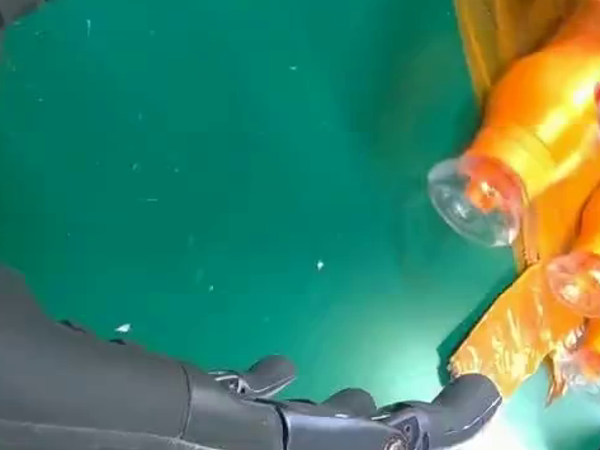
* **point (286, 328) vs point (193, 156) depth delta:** 6.3 cm
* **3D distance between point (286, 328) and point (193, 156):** 11.6 cm
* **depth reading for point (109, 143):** 23.0 cm
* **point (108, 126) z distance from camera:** 22.7 cm
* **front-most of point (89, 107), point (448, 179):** Point (89, 107)
